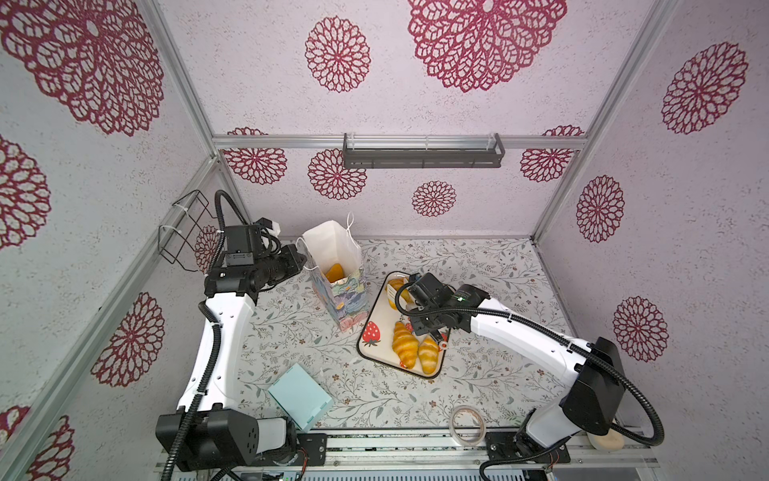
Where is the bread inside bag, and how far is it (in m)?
(336, 271), 1.042 m
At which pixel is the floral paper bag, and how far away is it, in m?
(331, 251), 1.017 m
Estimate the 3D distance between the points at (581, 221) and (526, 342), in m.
0.749
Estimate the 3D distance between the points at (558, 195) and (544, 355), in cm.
84.0
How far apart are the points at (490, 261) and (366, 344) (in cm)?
59.0
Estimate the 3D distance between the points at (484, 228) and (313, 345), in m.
0.840
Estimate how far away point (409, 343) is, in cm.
89.6
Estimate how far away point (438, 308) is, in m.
0.609
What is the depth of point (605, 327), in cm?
91.6
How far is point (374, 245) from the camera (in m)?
1.220
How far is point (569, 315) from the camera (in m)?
1.062
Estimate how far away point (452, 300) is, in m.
0.570
